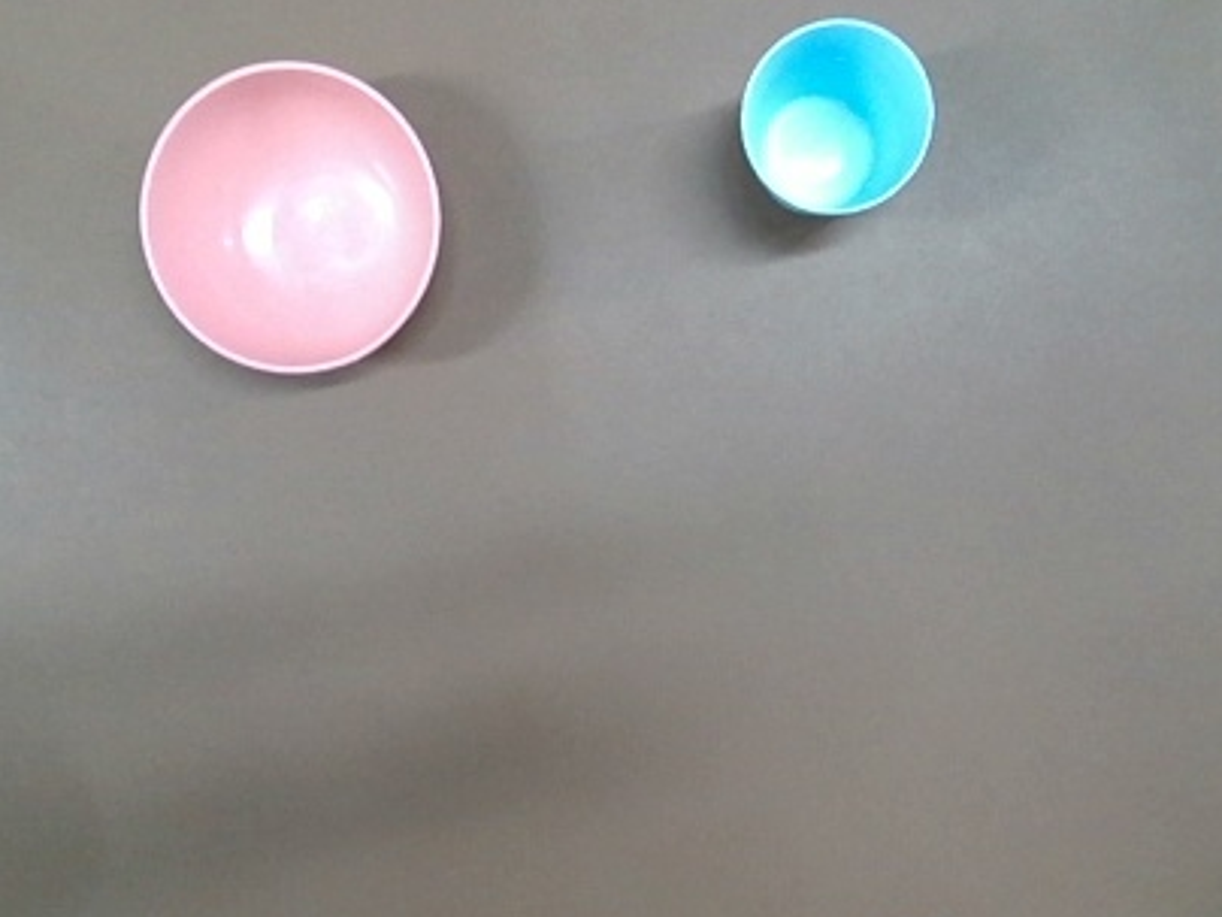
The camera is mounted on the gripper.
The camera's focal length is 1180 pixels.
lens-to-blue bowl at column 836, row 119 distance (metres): 0.534
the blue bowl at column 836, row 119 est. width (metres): 0.083
